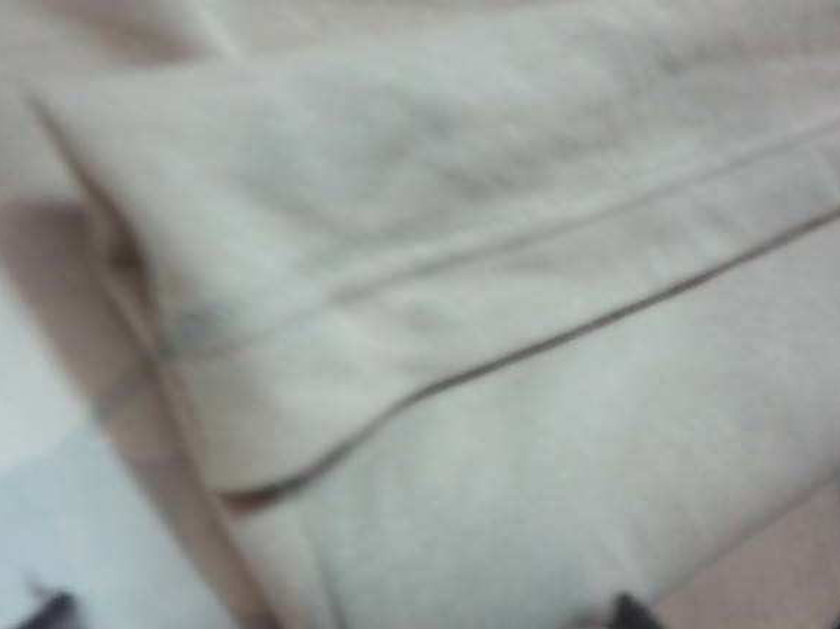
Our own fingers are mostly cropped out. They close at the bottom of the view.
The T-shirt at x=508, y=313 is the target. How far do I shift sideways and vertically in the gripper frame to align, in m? right 0.030 meters, up 0.021 meters
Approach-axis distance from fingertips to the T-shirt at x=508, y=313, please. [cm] 5.6 centimeters
